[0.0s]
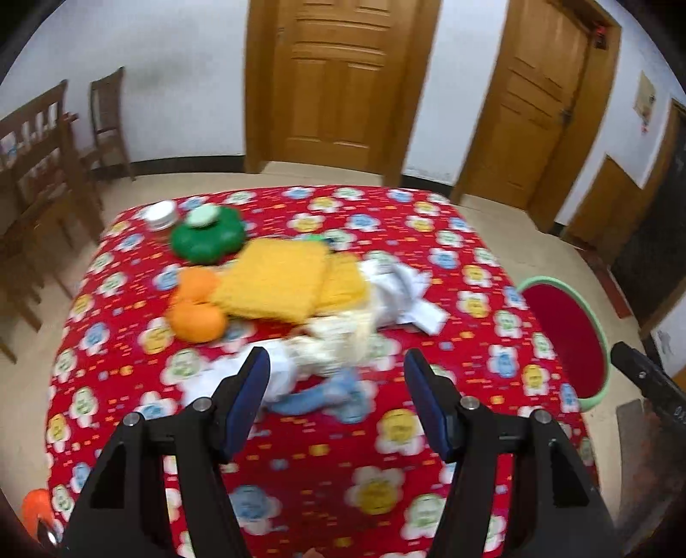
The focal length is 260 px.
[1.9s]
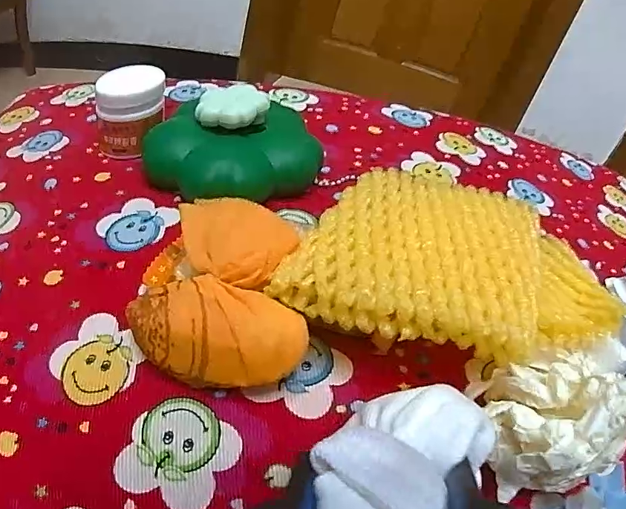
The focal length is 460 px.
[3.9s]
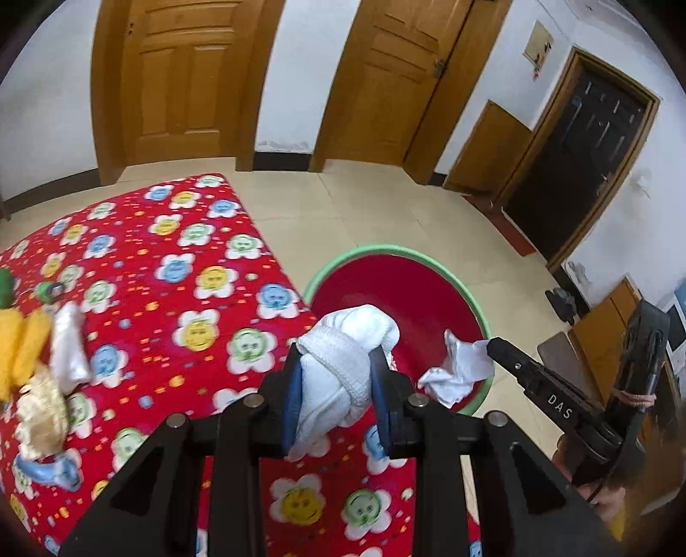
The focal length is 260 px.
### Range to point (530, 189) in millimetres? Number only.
1939

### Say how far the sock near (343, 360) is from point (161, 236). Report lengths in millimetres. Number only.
246

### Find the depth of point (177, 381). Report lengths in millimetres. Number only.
152

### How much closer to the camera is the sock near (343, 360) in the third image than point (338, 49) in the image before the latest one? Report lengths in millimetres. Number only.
1497

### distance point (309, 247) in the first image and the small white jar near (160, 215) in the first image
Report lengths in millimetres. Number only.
197

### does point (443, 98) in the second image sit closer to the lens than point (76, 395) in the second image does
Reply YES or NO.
NO.

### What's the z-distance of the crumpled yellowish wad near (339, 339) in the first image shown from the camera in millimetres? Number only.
162

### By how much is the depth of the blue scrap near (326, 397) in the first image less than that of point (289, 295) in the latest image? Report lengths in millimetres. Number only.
68

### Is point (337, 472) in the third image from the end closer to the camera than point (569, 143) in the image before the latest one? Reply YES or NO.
YES.

